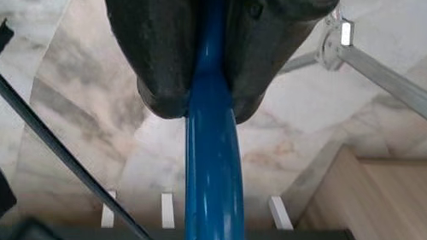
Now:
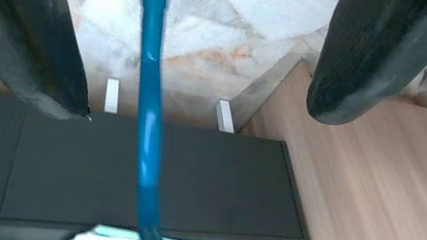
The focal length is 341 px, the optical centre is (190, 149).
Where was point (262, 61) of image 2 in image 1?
[305, 153]
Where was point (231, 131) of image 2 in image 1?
[290, 227]
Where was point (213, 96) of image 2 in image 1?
[263, 193]
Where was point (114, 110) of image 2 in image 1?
[172, 225]
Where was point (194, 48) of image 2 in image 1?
hidden
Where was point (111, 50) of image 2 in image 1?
[162, 168]
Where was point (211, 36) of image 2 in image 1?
[251, 140]
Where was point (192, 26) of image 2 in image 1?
hidden
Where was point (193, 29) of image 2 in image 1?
hidden
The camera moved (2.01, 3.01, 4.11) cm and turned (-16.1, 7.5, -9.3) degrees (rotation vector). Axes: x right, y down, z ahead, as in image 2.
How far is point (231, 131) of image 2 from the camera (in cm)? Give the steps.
In image 1: (290, 227)
Lens distortion: small
Without the rotation = (290, 227) rotated by (16.1, -7.5, 9.3) degrees = (235, 140)
Parallax in y = 140 − 131 = 9 px, too small to triangulate
Depth by eye ≈ 118.7 cm
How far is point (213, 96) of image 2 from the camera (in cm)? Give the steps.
In image 1: (263, 193)
Lens distortion: small
Without the rotation = (263, 193) rotated by (16.1, -7.5, 9.3) degrees = (217, 104)
Parallax in y = 104 − 96 = 8 px, too small to triangulate
Depth by eye ≈ 125.1 cm
